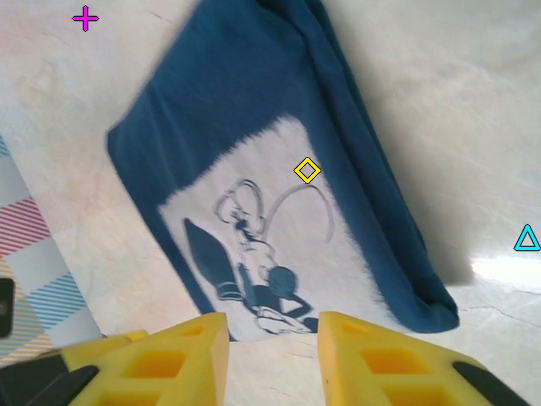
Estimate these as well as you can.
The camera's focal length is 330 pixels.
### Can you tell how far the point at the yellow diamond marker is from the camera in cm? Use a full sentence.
As far as I can tell, the point at the yellow diamond marker is 16.9 cm from the camera.

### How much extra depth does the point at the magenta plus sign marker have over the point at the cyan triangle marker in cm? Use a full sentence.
Seen from the camera, the point at the magenta plus sign marker lies further off than the point at the cyan triangle marker by about 13.4 cm.

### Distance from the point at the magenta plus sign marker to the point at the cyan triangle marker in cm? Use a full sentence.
Going straight from the point at the cyan triangle marker to the point at the magenta plus sign marker covers 34.9 cm.

